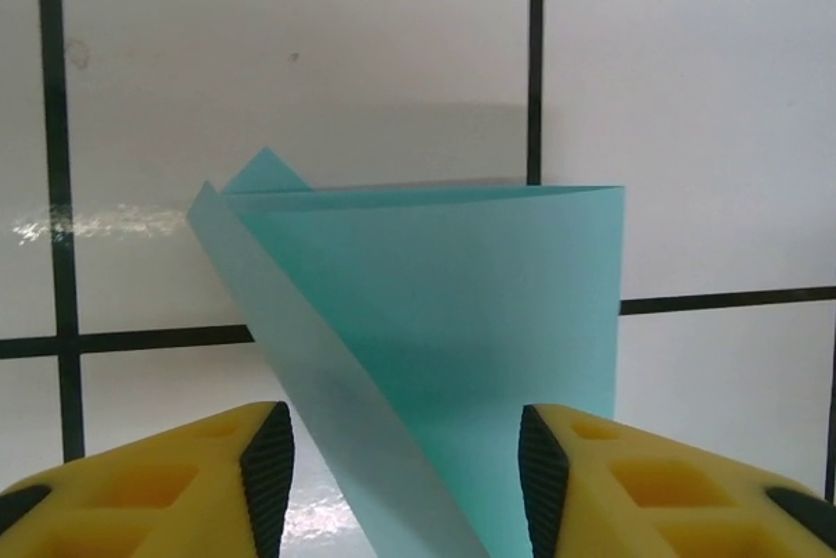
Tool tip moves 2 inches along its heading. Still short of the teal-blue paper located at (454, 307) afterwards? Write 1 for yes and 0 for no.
0
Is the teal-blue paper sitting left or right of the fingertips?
right
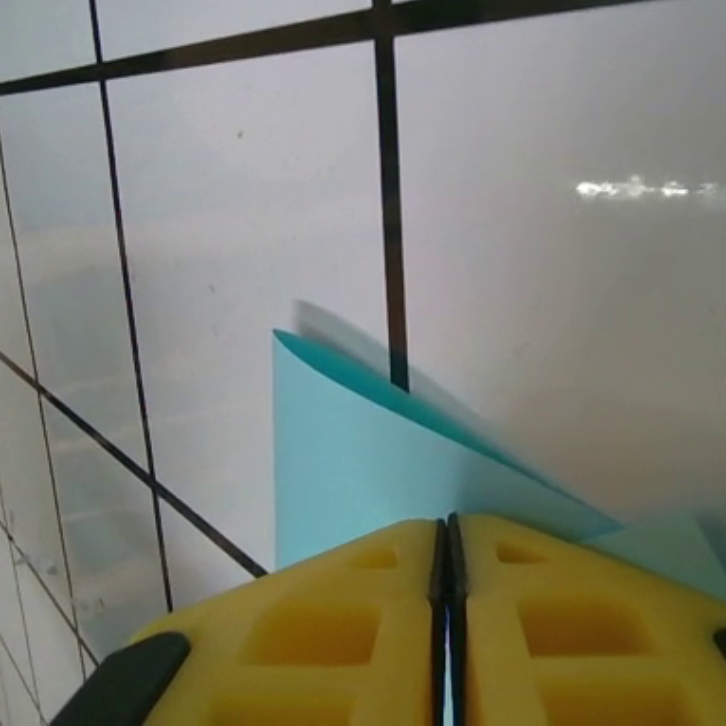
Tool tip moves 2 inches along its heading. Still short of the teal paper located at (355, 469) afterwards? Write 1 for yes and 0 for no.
0
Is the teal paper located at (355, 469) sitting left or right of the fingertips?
left
